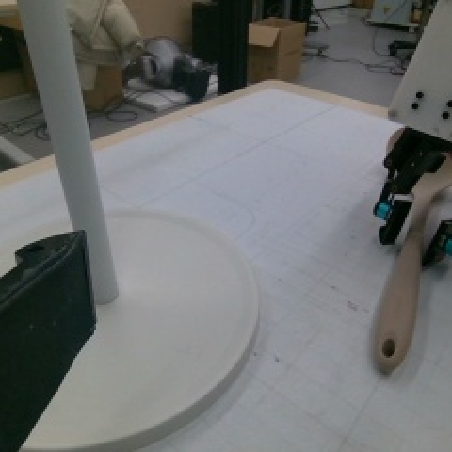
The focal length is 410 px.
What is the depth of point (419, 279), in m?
0.303
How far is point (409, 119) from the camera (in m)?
0.268
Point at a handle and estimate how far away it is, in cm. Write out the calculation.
Location: (400, 294)
Endpoints: (383, 297), (416, 304)
Size in the image = sqrt((416 - 383)^2 + (304 - 297)^2) = 34 px
Physical size: about 2.2 cm
Distance from the camera = focal length * physical size / size in the image = 410 * 2.2 / 34 = 26.5 cm
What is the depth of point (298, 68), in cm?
292.4
